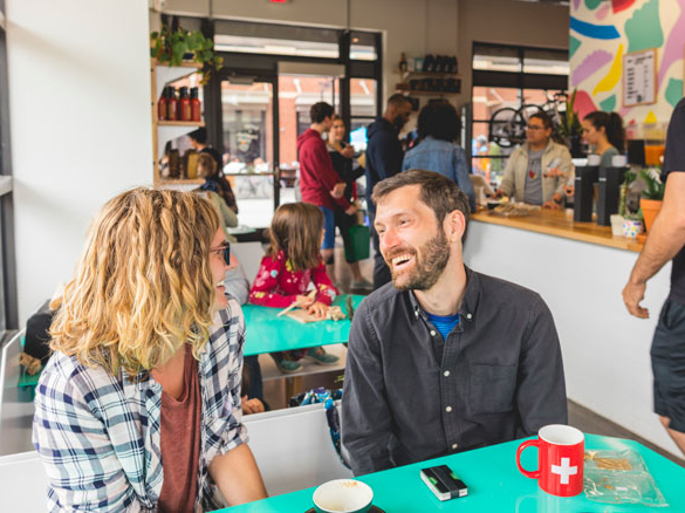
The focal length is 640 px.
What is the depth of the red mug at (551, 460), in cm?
113.8
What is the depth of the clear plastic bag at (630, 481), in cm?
124.3
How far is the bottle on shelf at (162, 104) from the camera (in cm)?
421.9
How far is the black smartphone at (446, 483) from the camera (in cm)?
122.1
